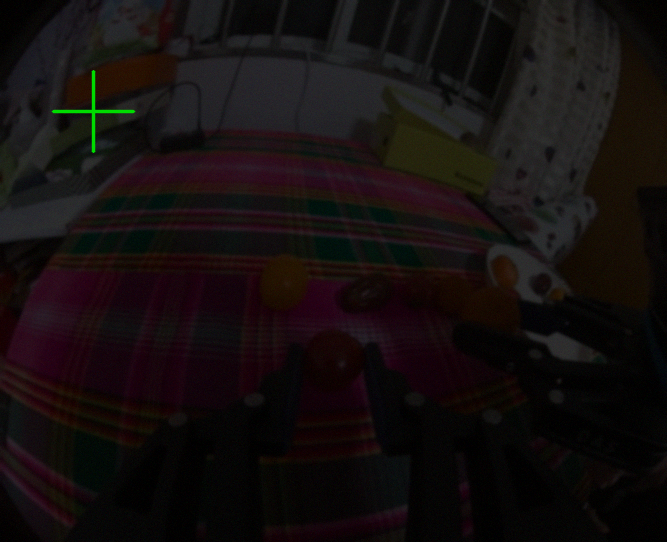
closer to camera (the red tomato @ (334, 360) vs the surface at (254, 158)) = red tomato @ (334, 360)
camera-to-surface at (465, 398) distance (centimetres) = 15.4
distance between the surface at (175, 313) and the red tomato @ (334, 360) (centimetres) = 12.1
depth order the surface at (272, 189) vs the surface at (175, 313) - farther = surface at (272, 189)
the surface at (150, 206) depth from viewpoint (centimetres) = 23.0
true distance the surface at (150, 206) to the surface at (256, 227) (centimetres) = 13.9
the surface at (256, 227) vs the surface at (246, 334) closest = surface at (246, 334)
